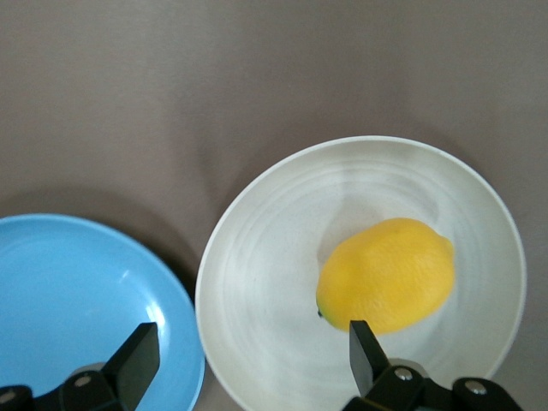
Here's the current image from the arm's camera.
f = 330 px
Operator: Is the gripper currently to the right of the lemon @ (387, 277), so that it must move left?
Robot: no
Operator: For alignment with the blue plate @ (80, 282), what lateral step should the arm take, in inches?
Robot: left 5.0 in
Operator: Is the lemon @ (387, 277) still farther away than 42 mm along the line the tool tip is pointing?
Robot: no
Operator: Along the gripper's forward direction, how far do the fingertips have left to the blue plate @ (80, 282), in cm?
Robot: 7.1 cm
